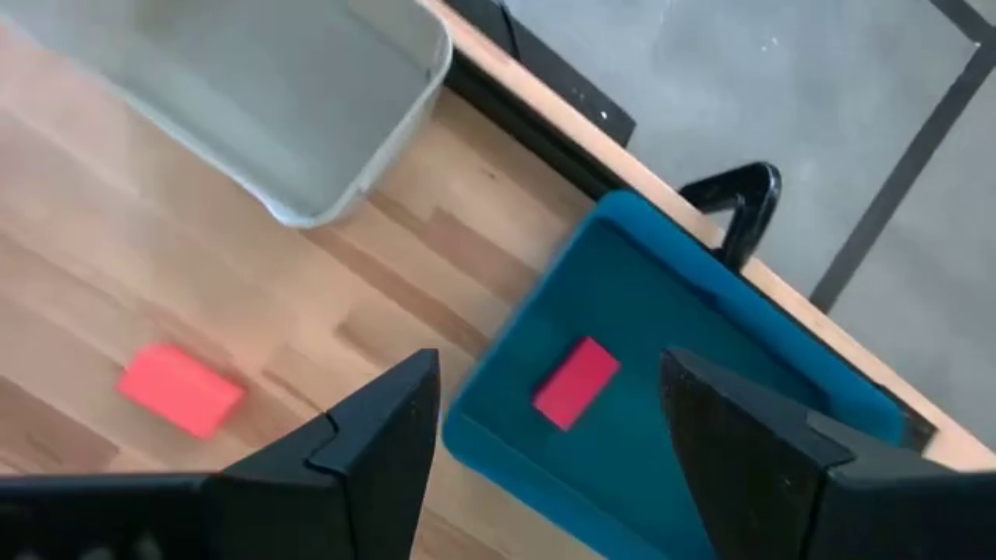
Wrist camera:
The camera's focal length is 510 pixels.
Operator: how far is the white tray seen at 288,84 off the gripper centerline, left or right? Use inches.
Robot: Left by 6.2 in
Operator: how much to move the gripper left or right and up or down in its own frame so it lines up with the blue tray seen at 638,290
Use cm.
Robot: Right by 8.5 cm, then down by 8.1 cm
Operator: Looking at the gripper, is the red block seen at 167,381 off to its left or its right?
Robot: Left
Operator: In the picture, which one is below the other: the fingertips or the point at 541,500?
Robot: The point at 541,500
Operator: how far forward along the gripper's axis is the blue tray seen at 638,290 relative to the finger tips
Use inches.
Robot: About 9.8 in
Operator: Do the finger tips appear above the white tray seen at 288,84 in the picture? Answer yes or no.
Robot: No
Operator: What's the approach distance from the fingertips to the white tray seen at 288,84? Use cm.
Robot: About 26.4 cm
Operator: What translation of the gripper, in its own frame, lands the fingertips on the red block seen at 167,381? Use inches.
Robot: Left by 8.5 in, then down by 4.2 in, then forward by 6.4 in
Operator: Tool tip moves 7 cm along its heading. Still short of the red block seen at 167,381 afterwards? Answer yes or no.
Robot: Yes
